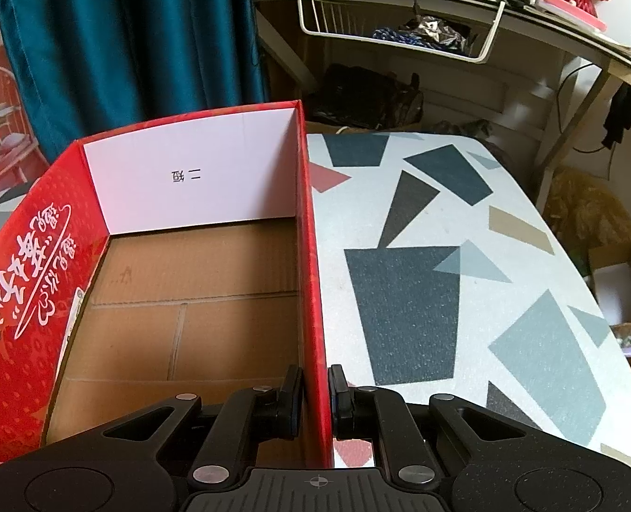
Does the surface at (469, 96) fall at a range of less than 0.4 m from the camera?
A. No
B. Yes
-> A.
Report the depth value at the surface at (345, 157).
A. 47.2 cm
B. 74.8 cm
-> A.
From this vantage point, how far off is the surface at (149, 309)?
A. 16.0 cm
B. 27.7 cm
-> B.
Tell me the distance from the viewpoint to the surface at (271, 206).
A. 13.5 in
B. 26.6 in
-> A.
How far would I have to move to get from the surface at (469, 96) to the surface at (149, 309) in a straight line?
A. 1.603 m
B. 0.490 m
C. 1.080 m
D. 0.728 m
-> C.
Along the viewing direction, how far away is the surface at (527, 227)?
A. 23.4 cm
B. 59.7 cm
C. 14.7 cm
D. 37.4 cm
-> D.
